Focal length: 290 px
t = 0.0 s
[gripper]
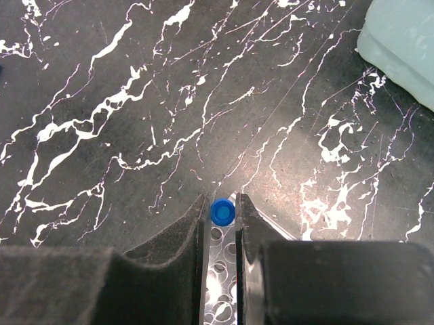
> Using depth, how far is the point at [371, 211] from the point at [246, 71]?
6.5 inches
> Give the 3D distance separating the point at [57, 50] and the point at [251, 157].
8.2 inches
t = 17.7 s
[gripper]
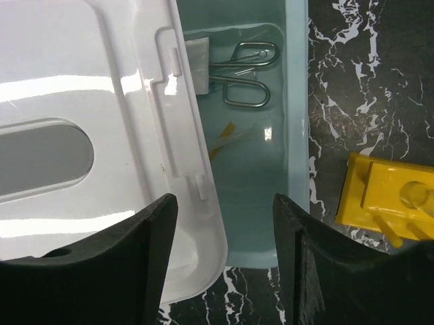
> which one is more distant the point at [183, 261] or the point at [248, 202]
the point at [248, 202]
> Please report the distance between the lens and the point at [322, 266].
2.4 inches
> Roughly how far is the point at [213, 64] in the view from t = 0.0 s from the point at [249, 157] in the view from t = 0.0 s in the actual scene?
3.7 inches
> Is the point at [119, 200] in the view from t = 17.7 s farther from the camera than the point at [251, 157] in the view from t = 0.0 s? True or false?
false
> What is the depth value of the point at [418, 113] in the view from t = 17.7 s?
11.1 inches
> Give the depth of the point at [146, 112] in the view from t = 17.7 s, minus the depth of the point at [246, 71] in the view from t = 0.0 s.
-4.4 inches
